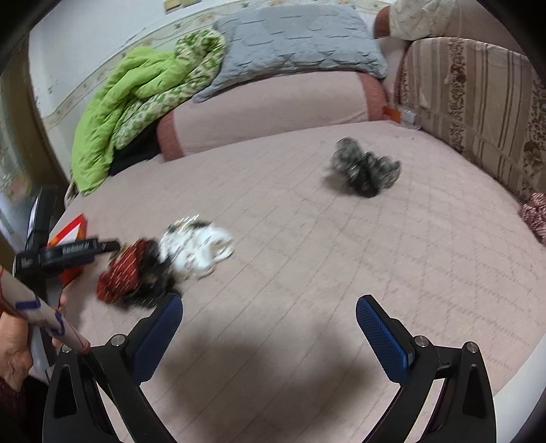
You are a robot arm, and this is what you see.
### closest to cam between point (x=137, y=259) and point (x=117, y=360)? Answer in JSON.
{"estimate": "point (x=117, y=360)"}

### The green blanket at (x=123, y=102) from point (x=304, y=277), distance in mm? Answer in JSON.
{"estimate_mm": 904}

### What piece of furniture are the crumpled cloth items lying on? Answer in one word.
Sofa

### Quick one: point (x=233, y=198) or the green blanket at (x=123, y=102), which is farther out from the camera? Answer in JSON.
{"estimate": "green blanket at (x=123, y=102)"}

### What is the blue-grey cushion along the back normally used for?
Resting or leaning on

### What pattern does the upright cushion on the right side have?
Patterned vertical stripes

